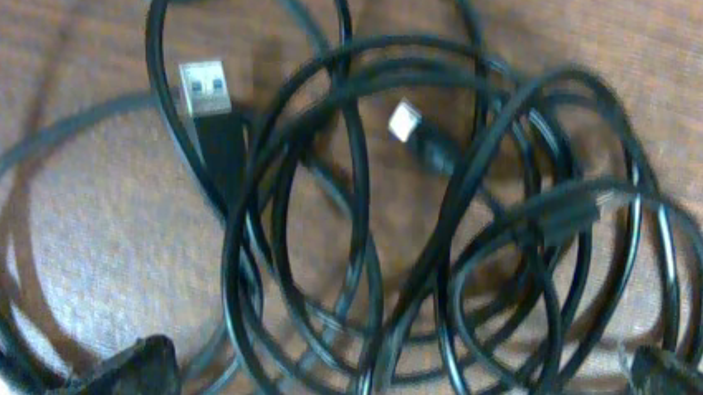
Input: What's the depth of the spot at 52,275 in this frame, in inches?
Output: 6.8 in
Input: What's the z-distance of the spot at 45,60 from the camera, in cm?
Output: 17.0 cm
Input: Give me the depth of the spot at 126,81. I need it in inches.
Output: 6.5 in
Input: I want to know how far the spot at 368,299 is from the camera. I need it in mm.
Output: 154 mm
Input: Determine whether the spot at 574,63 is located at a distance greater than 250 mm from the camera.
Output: Nope
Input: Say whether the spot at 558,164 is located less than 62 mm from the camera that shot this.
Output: Nope
